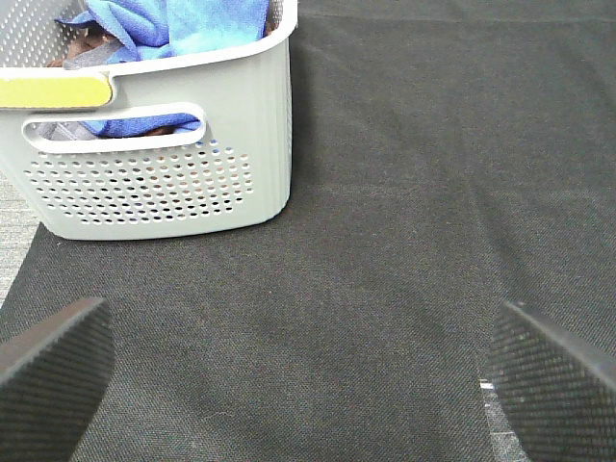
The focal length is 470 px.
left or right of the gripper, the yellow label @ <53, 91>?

That's left.

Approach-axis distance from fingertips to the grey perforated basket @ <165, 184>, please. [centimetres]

About 26.2 cm along the axis.

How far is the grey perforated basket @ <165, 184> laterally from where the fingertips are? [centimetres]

About 10.9 cm left, I think.

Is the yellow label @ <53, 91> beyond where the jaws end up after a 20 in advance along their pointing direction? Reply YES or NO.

NO

